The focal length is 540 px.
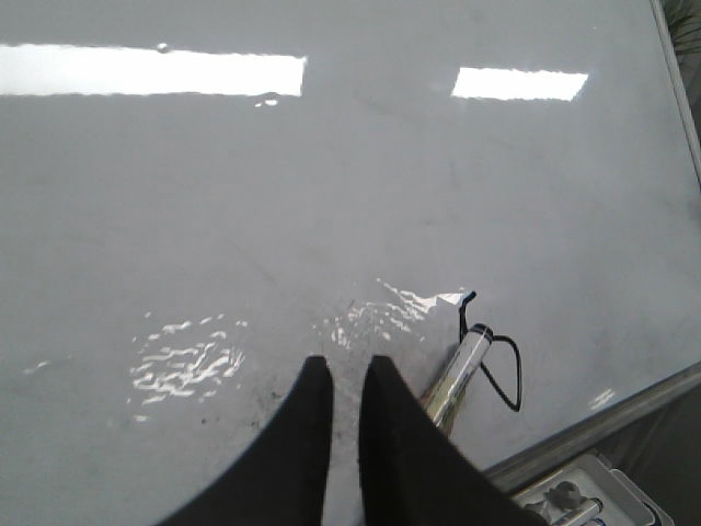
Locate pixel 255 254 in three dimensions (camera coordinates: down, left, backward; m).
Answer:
(0.007, 0.051, -0.288)

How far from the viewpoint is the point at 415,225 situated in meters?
0.354

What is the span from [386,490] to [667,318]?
0.518 m

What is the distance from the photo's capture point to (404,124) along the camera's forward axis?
1.190 feet

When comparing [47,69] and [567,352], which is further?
[567,352]

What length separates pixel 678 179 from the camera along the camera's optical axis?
21.86 inches

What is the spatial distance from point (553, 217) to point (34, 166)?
0.359 m

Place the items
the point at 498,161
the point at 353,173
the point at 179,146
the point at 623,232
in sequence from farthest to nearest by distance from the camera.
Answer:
the point at 623,232, the point at 498,161, the point at 353,173, the point at 179,146

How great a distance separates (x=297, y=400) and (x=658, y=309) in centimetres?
49.6

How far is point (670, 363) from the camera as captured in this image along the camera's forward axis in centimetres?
49.0

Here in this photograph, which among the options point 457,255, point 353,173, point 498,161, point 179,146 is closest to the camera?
point 179,146

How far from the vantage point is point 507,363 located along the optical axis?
378 millimetres

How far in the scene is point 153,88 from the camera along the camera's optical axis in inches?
10.70

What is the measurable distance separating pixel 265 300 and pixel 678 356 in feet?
1.348

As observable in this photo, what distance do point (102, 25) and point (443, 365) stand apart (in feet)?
0.882

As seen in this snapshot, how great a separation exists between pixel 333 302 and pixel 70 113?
16.3cm

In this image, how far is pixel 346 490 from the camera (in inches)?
11.45

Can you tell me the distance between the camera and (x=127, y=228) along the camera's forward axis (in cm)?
25.4

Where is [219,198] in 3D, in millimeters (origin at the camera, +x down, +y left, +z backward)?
(-22, 69, -282)

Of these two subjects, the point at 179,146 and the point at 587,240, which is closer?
the point at 179,146

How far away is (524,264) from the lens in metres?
0.406

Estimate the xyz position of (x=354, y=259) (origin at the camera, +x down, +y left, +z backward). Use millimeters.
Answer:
(11, -2, -323)

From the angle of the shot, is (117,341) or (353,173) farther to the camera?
(353,173)
